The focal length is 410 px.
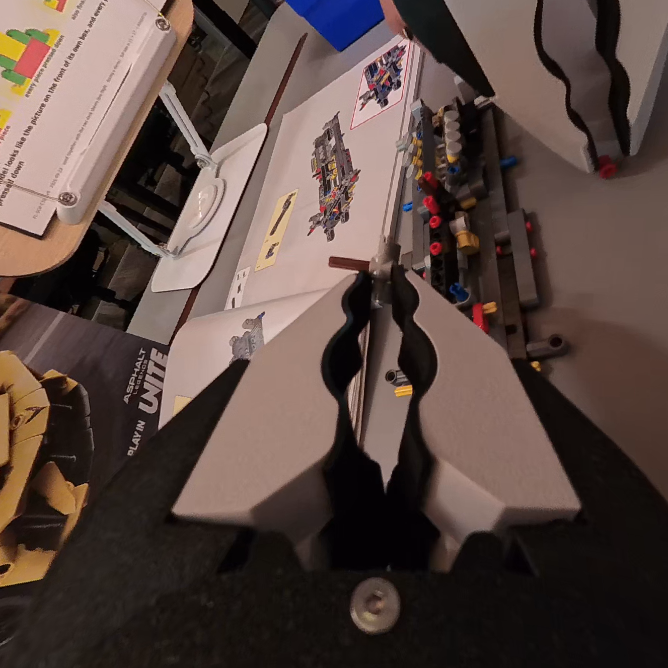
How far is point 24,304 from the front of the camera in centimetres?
34.0

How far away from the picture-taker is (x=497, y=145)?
216 mm

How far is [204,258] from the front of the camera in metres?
0.478

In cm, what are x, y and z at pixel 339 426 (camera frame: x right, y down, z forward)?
(0.2, 1.8, 8.0)

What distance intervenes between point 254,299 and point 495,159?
21.9cm

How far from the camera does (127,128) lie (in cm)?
39.0

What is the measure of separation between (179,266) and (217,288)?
0.124 metres

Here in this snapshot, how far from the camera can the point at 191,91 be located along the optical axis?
3615 mm

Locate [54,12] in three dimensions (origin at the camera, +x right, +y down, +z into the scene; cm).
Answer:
(-24.1, -28.4, 38.2)

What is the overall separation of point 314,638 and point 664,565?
49mm

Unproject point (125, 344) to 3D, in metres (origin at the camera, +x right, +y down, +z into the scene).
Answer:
(-0.178, 0.008, 0.381)

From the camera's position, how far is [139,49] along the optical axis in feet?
1.268

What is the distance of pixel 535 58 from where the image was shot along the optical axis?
13.3 cm

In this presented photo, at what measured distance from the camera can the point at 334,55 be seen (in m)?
0.446

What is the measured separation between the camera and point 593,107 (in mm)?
188
